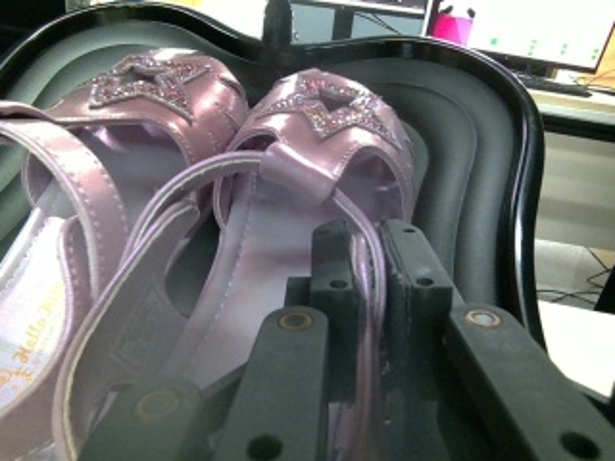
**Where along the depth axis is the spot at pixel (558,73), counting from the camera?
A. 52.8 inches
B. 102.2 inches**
A

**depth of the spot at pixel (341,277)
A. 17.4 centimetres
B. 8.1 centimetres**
B

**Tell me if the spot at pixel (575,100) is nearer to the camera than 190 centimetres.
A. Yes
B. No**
A

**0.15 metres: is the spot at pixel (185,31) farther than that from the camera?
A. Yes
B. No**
A

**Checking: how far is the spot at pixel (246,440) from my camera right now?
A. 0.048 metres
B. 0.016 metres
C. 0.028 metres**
A

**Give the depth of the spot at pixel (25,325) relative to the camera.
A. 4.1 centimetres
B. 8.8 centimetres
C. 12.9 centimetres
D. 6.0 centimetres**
C

